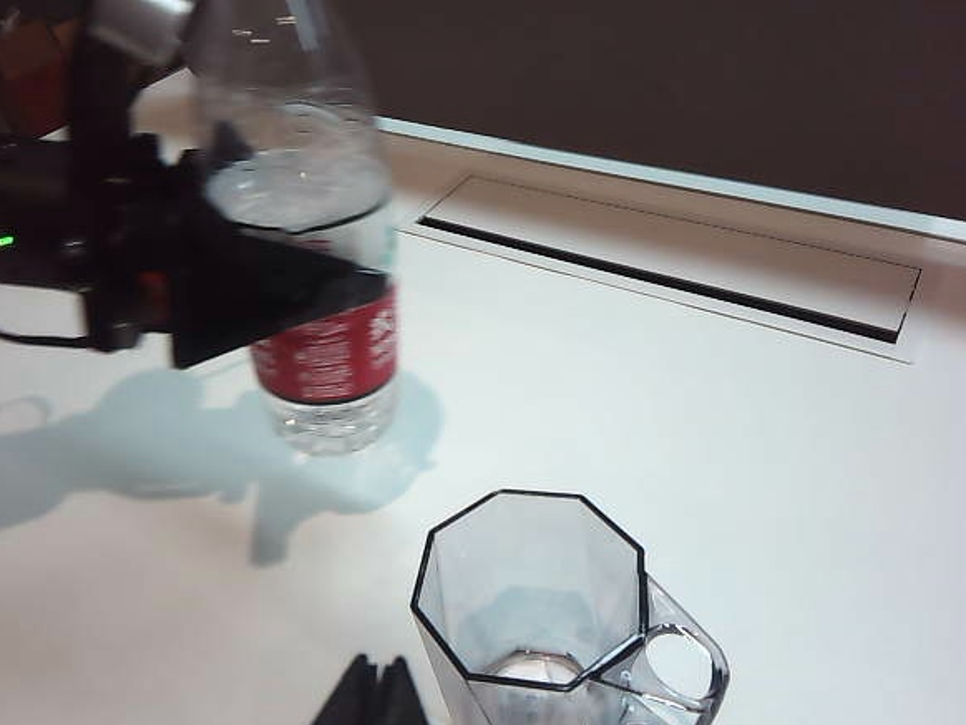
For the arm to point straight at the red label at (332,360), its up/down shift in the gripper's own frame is 71 mm down.
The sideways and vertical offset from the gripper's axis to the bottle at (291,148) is 52 mm left and 18 mm up.
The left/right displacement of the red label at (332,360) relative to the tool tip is 47 mm left.
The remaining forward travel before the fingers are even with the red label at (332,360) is 215 mm.
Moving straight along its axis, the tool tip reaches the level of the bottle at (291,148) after 206 mm.
